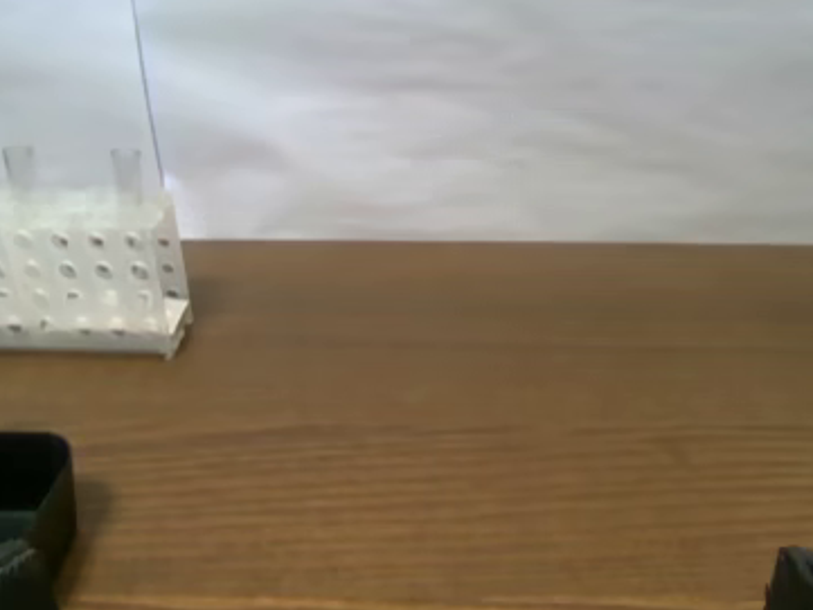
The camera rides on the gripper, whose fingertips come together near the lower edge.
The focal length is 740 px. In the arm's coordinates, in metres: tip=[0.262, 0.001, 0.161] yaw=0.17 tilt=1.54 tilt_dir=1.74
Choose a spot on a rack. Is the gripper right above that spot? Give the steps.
Rack: at (30, 273)
Going straight down, the gripper lands: below the image
Offset right in the image ≈ -0.238 m
Offset up in the image ≈ 0.348 m
Image right, in the arm's axes = (cos(yaw), sin(yaw)) = (cos(0.17), sin(0.17)) = (0.986, 0.169)
Image up, in the arm's axes = (-sin(yaw), cos(yaw)) = (-0.169, 0.986)
Move = offset right × image right + offset up × image up = -0.238 × (0.986, 0.169) + 0.348 × (-0.169, 0.986) = (-0.293, 0.303) m
Goal = tip + move = (0.262, 0.001) + (-0.293, 0.303) = (-0.031, 0.304) m
Length of the move = √((-0.293)² + 0.303²) = 0.421 m
Lined up (within 0.02 m)? 0.421 ≥ 0.02, so no
